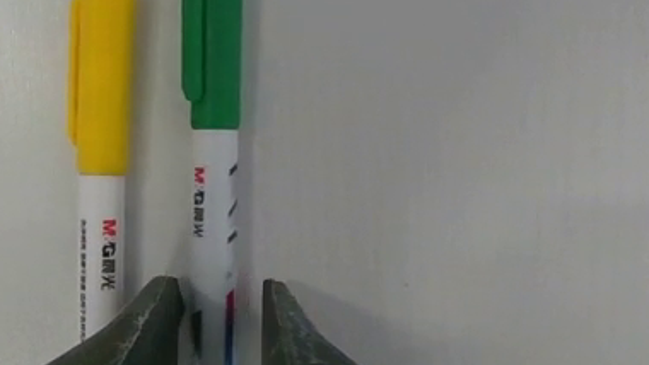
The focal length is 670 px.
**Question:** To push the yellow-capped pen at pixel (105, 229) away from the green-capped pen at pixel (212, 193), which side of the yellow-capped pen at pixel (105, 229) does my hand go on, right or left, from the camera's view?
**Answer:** right

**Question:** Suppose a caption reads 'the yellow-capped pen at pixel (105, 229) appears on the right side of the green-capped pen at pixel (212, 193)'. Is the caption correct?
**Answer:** no

